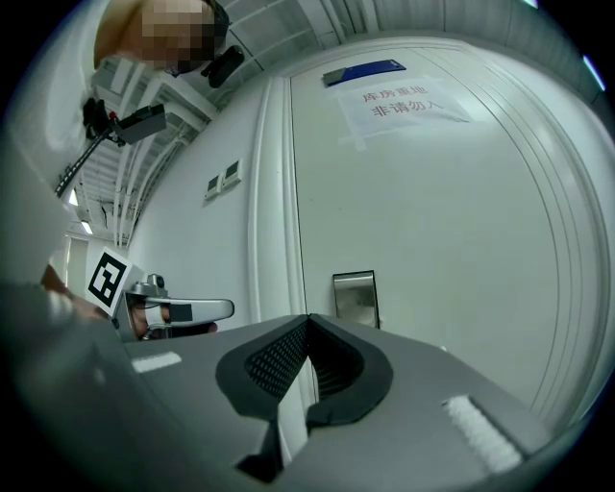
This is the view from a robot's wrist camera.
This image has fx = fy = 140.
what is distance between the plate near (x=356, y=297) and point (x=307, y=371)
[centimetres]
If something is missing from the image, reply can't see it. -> 18.2 centimeters
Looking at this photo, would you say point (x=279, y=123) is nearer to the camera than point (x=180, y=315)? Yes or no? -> No
